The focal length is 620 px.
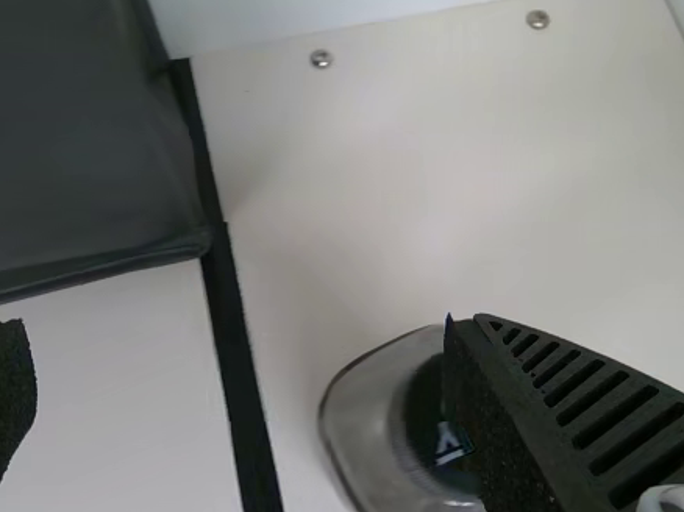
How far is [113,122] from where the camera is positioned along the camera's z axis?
211 mm

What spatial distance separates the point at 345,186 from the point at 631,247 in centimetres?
16.3

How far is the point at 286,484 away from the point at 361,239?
13.8 cm

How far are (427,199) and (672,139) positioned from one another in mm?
153

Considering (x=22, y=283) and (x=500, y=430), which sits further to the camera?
(x=22, y=283)

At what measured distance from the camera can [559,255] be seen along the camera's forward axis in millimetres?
353

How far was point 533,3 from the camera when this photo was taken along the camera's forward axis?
16.31 inches

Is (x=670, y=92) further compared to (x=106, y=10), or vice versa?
(x=670, y=92)

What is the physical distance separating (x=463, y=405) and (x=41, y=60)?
14.9 centimetres

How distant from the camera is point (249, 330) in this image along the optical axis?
0.324 m

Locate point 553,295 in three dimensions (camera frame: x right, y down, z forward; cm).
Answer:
(11.4, 2.2, 34.5)

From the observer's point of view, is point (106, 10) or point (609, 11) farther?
point (609, 11)

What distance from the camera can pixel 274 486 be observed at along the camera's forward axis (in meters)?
0.297

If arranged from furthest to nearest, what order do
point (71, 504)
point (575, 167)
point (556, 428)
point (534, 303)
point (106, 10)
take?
1. point (575, 167)
2. point (534, 303)
3. point (71, 504)
4. point (106, 10)
5. point (556, 428)

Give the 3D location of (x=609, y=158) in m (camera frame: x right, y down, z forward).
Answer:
(0.155, -0.056, 0.378)

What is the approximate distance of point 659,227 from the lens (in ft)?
1.197

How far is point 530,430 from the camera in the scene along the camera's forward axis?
0.274 feet

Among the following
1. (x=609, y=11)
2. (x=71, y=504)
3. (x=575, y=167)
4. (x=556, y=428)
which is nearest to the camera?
(x=556, y=428)

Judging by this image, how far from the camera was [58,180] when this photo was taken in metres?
0.232

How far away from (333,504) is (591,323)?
0.168m

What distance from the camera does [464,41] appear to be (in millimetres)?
400

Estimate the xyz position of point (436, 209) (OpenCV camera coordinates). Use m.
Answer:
(0.053, -0.026, 0.357)

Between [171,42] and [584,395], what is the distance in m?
0.341
